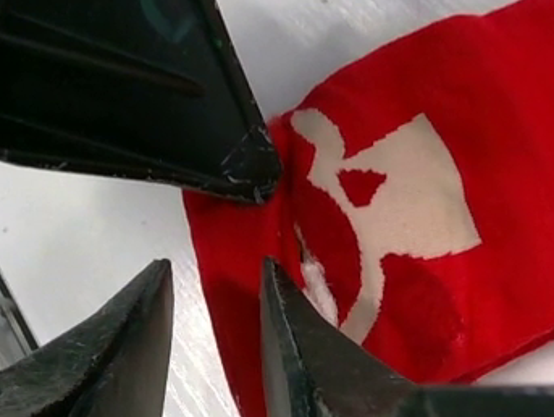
Give the depth of the surface at (52, 314) relative to the camera. 19.9 cm.
depth of the surface at (184, 193) 17.7 cm.
I need to know if the surface at (218, 238) is closer than 10 cm to the camera. (Y/N) N.
For my depth test, please say which of the surface at (123, 34) and the surface at (226, 349) is the farther object. The surface at (226, 349).
Distance from camera: which is greater, the surface at (302, 92) or the surface at (8, 388)? The surface at (302, 92).
